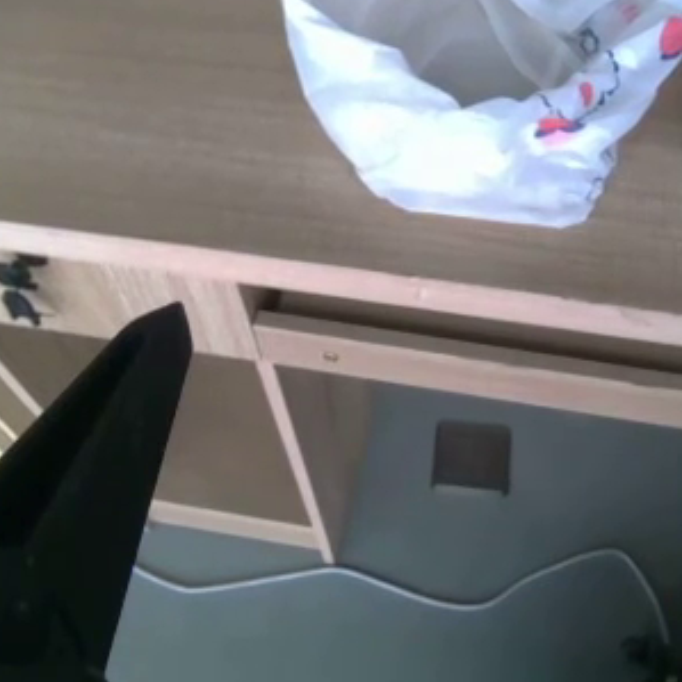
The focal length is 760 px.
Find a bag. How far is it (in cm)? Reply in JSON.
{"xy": [486, 44], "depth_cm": 53.9}
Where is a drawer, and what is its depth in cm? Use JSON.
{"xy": [87, 295], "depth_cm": 53.9}
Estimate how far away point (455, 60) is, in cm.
53.0
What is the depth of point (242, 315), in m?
0.530
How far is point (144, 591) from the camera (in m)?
1.053
